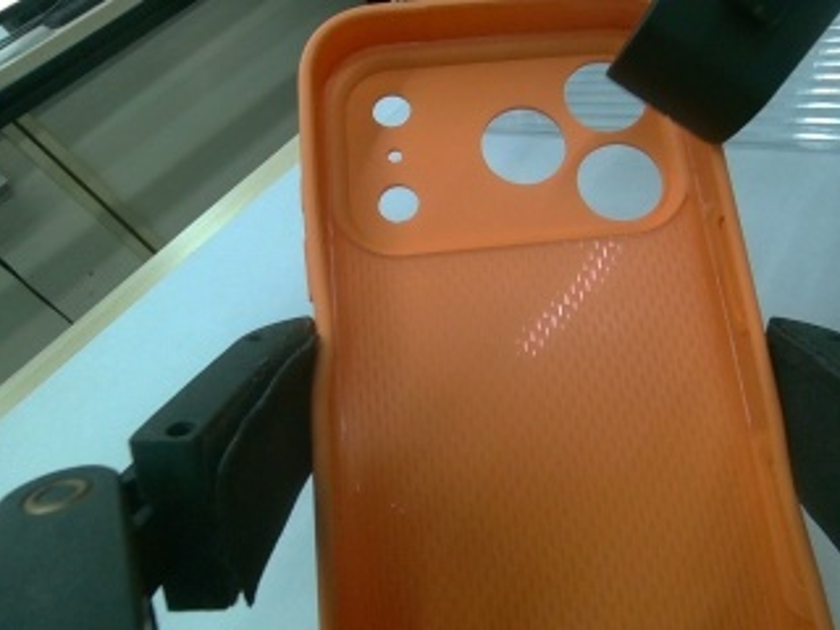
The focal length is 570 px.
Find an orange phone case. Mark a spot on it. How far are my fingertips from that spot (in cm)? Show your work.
Where the fingertips would meet: at (535, 348), depth: about 11.2 cm
Orange phone case: at (555, 481), depth: about 8.6 cm
Ahead = object depth - fingertip depth = 8.6 - 11.2 = -2.6 cm
Right of the fingertips: about 0.0 cm
Down from the fingertips: about 1.9 cm
Straight-line distance = sqrt(ahead^2 + right^2 + down^2) = sqrt((-2.6)^2 + 0.0^2 + 1.9^2) = 3.2 cm
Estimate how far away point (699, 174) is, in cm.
9.5
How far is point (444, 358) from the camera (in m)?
0.09
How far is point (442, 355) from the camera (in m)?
0.09
